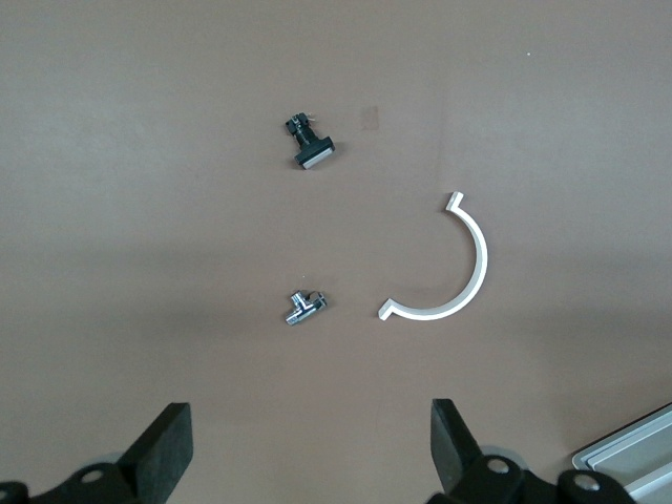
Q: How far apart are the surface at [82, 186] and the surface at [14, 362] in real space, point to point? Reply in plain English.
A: A straight line from the surface at [82, 186] to the surface at [14, 362] would be 10.8 inches long.
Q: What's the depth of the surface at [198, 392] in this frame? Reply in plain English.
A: From where the picture was taken, the surface at [198, 392] is about 22.9 inches away.
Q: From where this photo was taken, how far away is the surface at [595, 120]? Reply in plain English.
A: From the viewpoint of this photo, the surface at [595, 120] is 20.6 inches away.
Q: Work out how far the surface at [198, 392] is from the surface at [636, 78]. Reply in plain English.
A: The vector from the surface at [198, 392] to the surface at [636, 78] has a length of 28.4 inches.
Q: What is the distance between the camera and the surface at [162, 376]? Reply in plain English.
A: From the lens, the surface at [162, 376] is about 22.7 inches away.
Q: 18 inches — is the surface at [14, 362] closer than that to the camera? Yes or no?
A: No
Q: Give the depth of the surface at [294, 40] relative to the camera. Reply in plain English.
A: The camera sees the surface at [294, 40] at a depth of 19.9 inches.
